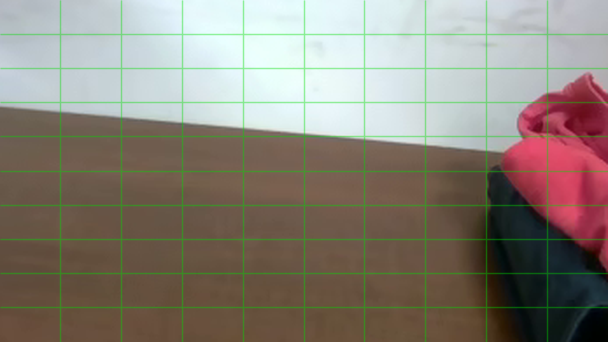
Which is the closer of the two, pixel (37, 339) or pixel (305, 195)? pixel (37, 339)
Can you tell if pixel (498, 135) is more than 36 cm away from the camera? yes
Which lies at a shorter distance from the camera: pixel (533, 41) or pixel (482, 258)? pixel (482, 258)
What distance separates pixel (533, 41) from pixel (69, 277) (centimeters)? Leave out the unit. 47
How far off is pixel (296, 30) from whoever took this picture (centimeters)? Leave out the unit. 59
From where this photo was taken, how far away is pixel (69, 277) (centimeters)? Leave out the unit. 40
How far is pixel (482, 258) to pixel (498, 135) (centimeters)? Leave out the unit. 22
